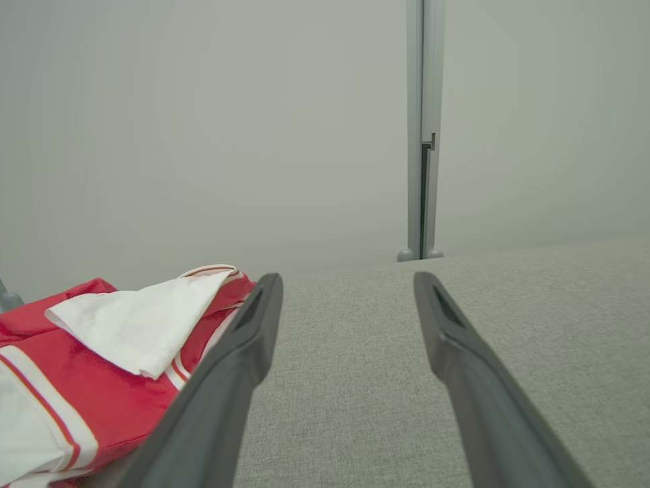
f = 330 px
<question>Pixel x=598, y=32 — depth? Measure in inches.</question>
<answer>Pixel x=598, y=32 sits 22.6 inches from the camera.</answer>
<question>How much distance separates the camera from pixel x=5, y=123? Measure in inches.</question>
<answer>The camera is separated from pixel x=5, y=123 by 26.1 inches.</answer>
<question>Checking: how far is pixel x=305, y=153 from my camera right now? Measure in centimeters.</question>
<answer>The camera is separated from pixel x=305, y=153 by 69.0 centimeters.</answer>
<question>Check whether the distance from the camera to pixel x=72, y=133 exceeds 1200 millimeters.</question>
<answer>no</answer>
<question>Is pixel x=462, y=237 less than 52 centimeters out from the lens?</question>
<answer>no</answer>
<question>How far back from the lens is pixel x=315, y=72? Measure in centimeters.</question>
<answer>Measured from the camera, pixel x=315, y=72 is 63.4 centimeters away.</answer>
